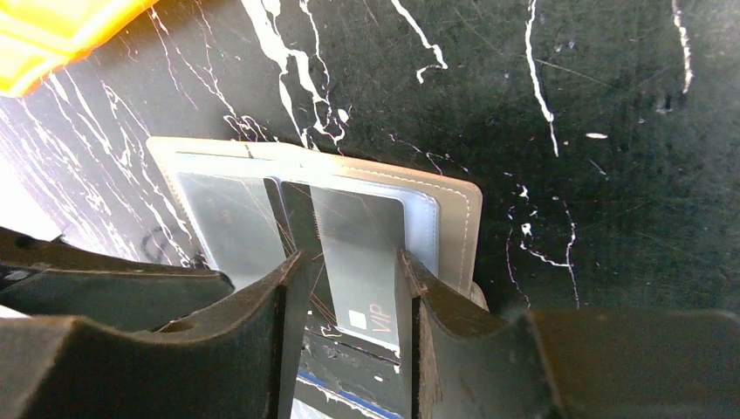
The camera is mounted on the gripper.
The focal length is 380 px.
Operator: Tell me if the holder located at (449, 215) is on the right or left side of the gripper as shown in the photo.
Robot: right
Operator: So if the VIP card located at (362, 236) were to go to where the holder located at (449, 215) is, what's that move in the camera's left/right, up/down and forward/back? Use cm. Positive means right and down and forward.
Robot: [+3.1, -0.9, -2.8]
